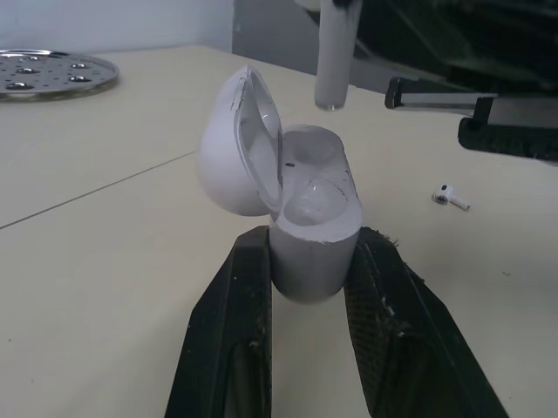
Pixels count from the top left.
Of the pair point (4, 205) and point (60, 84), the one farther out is point (60, 84).
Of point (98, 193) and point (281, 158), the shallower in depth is point (281, 158).
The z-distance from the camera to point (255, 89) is 0.083m.
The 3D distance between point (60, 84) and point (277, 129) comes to 0.390m.
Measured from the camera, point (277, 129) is 0.091m away.
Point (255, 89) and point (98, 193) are 0.184m apart.
